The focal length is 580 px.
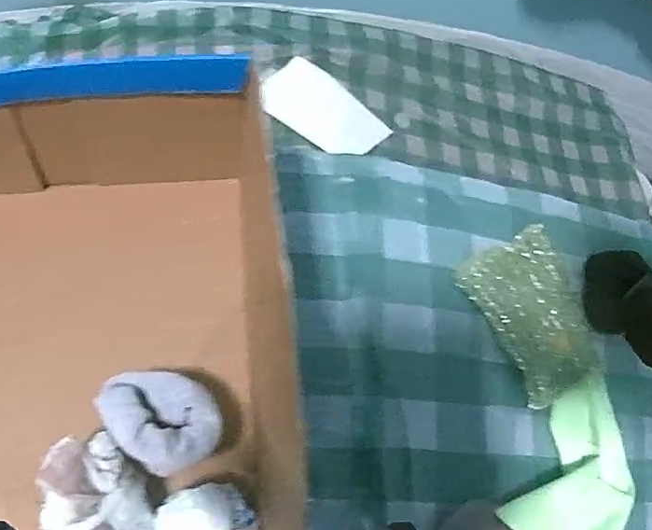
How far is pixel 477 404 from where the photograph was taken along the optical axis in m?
0.337

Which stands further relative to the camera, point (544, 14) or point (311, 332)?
point (544, 14)

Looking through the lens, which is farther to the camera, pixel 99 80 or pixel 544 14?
pixel 544 14

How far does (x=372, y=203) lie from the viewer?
0.380 m

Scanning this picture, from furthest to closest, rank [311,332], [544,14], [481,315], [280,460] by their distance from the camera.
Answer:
[544,14] > [481,315] > [311,332] > [280,460]

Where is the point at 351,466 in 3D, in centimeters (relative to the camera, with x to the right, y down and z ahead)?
(1.6, 11.0, 30.3)

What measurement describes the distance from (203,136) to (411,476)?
226 mm

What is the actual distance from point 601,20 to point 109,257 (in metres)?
0.946

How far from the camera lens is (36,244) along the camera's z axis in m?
0.319

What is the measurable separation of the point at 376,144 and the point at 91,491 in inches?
26.71

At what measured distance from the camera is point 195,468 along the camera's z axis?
282mm

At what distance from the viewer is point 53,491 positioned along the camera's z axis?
21.5cm

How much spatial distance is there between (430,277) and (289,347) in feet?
0.586

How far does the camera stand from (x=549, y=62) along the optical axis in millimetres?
969

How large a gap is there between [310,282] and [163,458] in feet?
0.472

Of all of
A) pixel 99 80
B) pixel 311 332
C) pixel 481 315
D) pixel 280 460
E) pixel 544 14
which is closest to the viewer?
pixel 280 460

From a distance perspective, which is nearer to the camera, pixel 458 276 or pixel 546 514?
pixel 546 514

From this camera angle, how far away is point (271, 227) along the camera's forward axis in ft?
0.777

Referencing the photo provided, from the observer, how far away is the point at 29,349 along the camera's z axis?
0.953 ft

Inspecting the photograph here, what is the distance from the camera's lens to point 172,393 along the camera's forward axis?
0.849 ft

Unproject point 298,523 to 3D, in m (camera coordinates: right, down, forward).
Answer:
(-0.007, 0.090, 0.186)

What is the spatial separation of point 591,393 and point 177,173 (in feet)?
0.989

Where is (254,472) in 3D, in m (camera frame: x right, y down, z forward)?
(-0.036, 0.110, 0.288)
